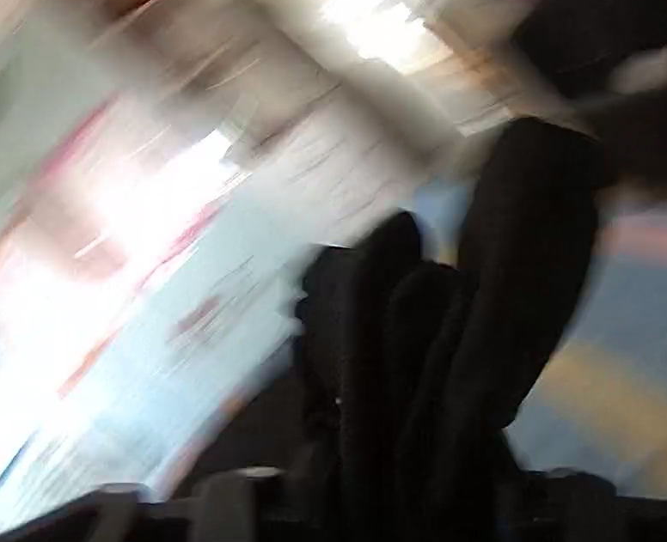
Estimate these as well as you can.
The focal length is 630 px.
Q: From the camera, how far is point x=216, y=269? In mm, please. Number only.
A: 2414
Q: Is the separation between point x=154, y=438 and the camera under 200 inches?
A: yes
